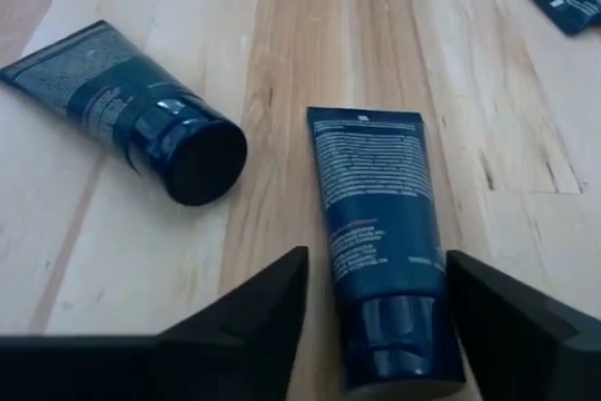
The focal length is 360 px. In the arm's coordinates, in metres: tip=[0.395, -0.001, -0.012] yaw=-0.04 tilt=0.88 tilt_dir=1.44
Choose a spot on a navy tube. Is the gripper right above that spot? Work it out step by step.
Navy tube: pixel (376, 232)
Going straight down, the gripper lands at: (378, 263)
Offset right in the picture ≈ -0.003 m
Offset up in the picture ≈ 0.003 m
Picture right, in the arm's axes = (cos(yaw), sin(yaw)) = (cos(-0.04), sin(-0.04)) = (0.999, -0.040)
Picture up, in the arm's axes = (-sin(yaw), cos(yaw)) = (0.040, 0.999)
Move = offset right × picture right + offset up × picture up = -0.003 × (0.999, -0.040) + 0.003 × (0.040, 0.999) = (-0.003, 0.003) m
New position = tip + move = (0.395, -0.001) + (-0.003, 0.003) = (0.392, 0.002) m
Length of the move = √((-0.003)² + 0.003²) = 0.004 m
Lined up (within 0.02 m)? 0.004 < 0.02, so yes
